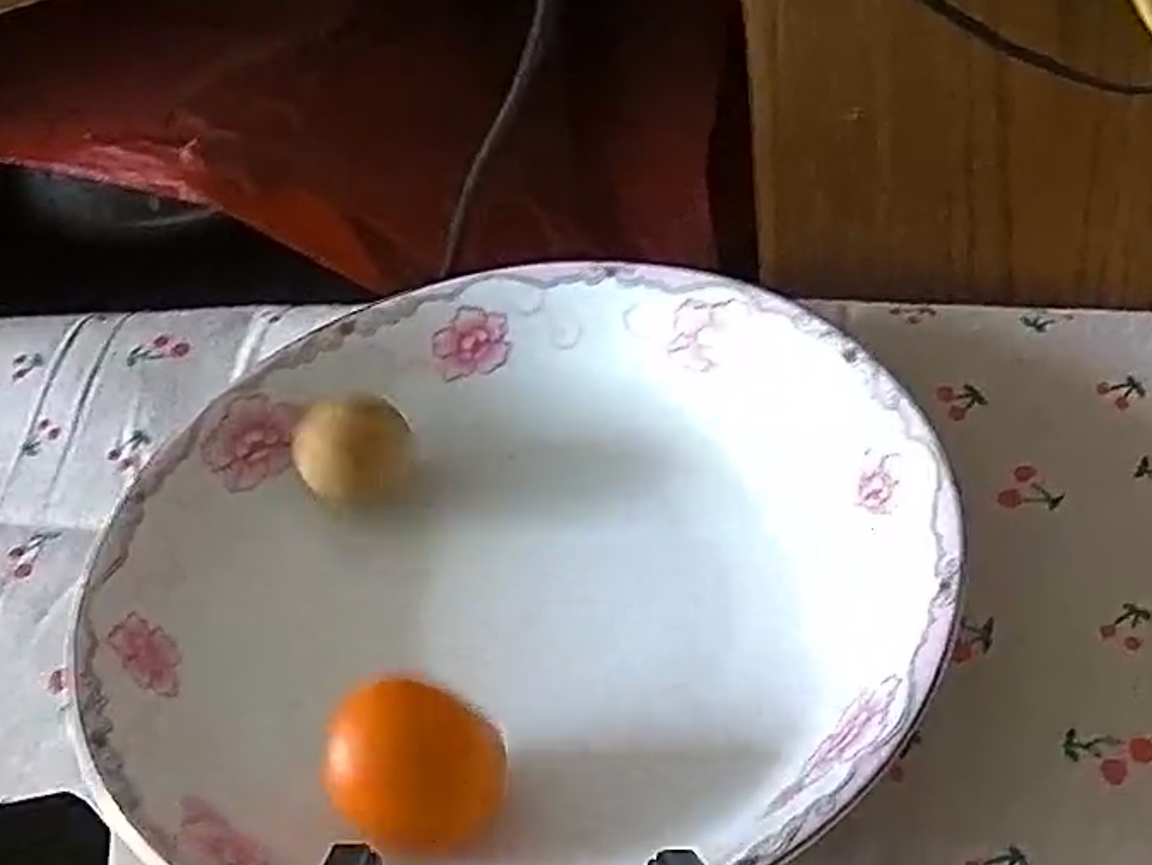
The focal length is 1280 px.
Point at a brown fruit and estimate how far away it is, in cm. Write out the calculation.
Position in the image: (351, 448)
Endpoints: (291, 452), (414, 452)
Size in the image = 414 - 291 = 123 px
Physical size ~ 2.8 cm
Distance from the camera = focal length * physical size / size in the image = 1280 * 2.8 / 123 = 29.1 cm
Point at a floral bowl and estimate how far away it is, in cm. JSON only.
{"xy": [852, 462], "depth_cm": 24.4}
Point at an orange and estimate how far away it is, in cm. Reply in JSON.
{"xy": [416, 761], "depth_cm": 21.4}
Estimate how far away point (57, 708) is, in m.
0.268
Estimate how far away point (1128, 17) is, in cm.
22.8
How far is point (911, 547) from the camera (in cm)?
22.1
